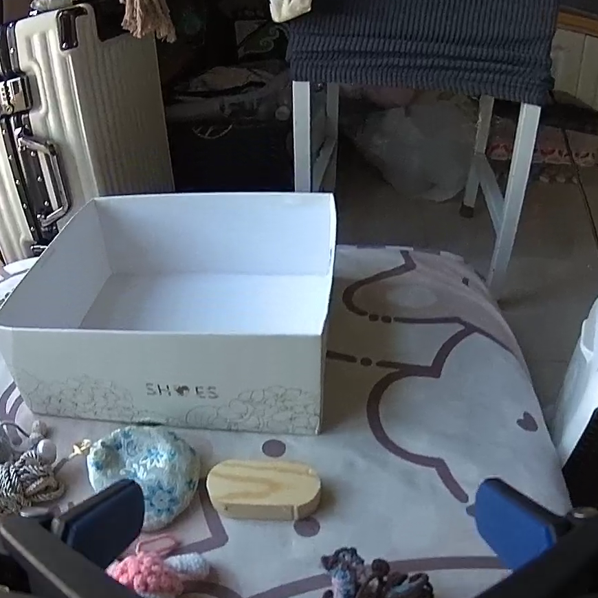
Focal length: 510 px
If your gaze crosses the photo side to side and lands on the wooden block at <264, 489> earlier than the pink crochet doll at <156, 571>, which edge is it heading toward, right or left?
1: left
2: right
=> 1
If something were placed exactly halfway between the wooden block at <264, 489> and the pink crochet doll at <156, 571>, would it appear to the left of the wooden block at <264, 489>?
1: no
2: yes
=> 2
